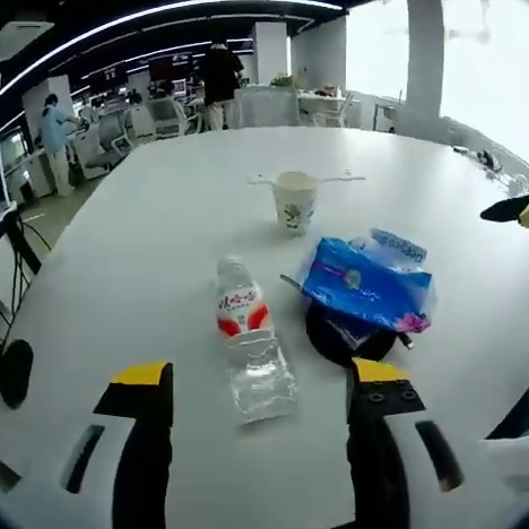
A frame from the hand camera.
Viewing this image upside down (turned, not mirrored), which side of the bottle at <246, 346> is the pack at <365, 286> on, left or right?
left
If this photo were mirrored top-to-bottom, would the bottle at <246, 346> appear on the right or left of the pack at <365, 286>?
left
